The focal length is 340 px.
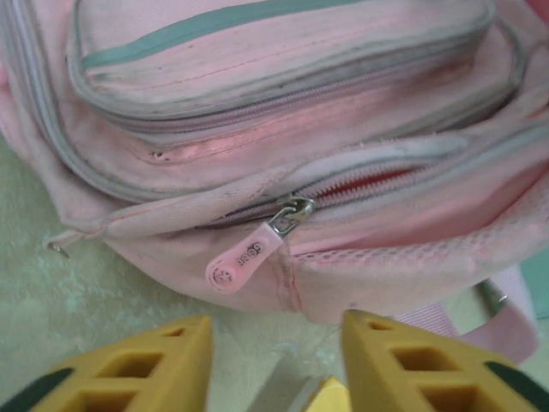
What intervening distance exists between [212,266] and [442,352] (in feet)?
0.240

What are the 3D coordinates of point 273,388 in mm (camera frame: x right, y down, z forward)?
(1, 95, 172)

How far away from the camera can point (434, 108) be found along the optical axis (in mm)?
154

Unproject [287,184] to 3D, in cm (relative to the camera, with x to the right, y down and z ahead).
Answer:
(0.5, -0.6, 10.9)

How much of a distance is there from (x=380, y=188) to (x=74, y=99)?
0.146m

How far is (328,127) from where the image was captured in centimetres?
15.6

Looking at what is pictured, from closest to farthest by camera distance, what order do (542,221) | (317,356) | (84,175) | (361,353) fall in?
(361,353) < (542,221) < (84,175) < (317,356)

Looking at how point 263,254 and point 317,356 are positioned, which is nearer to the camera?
point 263,254

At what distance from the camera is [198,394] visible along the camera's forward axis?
0.080 m

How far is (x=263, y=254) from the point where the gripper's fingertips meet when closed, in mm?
25

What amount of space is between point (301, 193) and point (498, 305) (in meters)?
0.181

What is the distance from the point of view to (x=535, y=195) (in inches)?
4.44

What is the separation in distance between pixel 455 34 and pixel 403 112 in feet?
0.147

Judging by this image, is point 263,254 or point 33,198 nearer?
point 263,254

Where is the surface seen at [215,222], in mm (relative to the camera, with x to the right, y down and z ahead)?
(-21, 7, 125)

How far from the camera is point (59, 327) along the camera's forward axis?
169 mm

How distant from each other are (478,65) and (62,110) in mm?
203

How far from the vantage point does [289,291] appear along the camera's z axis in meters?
0.124

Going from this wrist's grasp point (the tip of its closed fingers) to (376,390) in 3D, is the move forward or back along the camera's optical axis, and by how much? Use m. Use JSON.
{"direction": "back", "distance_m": 0.029}

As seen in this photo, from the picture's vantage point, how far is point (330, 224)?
110mm

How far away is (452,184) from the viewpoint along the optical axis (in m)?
0.110

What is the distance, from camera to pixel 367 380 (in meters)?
0.069

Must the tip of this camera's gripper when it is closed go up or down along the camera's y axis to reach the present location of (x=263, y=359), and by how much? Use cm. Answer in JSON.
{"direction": "down", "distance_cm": 4.9}

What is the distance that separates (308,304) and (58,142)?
5.07 inches

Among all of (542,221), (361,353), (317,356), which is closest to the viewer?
(361,353)

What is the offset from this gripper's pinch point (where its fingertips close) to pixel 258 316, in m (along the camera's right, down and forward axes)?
(-0.008, 0.029, 0.094)
